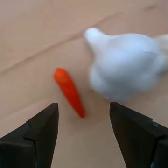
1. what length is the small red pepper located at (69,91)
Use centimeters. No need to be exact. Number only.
6
